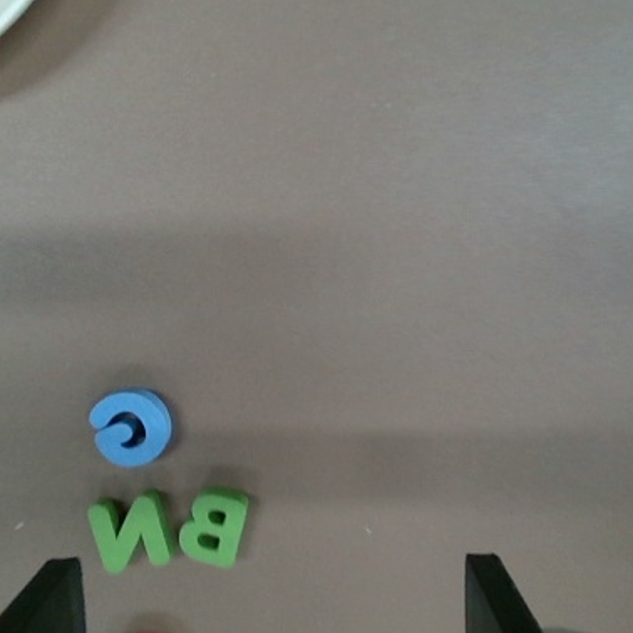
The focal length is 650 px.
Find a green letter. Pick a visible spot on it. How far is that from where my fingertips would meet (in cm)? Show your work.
Where the fingertips would meet: at (274, 568), depth ~ 16.4 cm
Green letter: at (143, 526), depth ~ 27.1 cm
Ahead = object depth - fingertip depth = 27.1 - 16.4 = 10.7 cm
Right of the fingertips ~ -6.2 cm
Down from the fingertips ~ 2.2 cm
Distance = sqrt(ahead**2 + right**2 + down**2) = sqrt(10.7**2 + (-6.2)**2 + 2.2**2) = 12.6 cm
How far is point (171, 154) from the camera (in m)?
0.249
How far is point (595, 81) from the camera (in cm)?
23.5
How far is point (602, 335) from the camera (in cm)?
25.2
